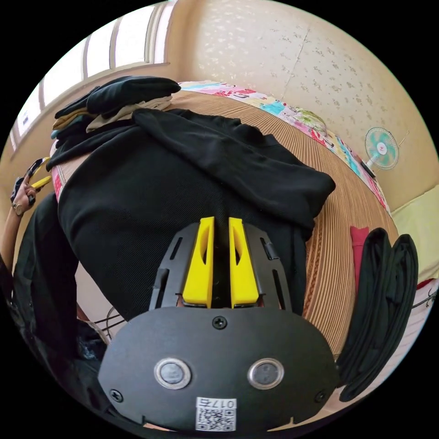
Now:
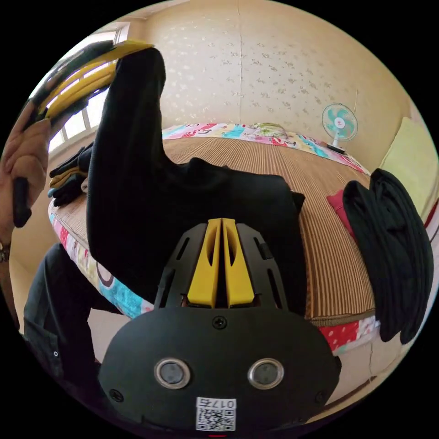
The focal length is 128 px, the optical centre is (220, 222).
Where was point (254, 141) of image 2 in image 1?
[293, 126]
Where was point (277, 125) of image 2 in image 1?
[320, 119]
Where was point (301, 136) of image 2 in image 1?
[339, 139]
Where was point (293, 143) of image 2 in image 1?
[331, 145]
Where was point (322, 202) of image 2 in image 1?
[344, 228]
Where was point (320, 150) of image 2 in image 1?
[354, 164]
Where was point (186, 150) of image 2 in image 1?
[216, 109]
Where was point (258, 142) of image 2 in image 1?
[297, 128]
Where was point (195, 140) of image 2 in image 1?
[228, 102]
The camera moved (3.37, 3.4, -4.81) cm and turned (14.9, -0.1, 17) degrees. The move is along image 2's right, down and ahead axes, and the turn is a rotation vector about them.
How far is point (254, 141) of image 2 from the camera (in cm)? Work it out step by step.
Same point in image 1: (293, 126)
Lens distortion: too large to triangulate
Depth by eye ~ 65.4 cm
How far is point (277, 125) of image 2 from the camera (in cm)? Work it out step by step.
Same point in image 1: (320, 119)
Lens distortion: too large to triangulate
Depth by eye ~ 88.9 cm
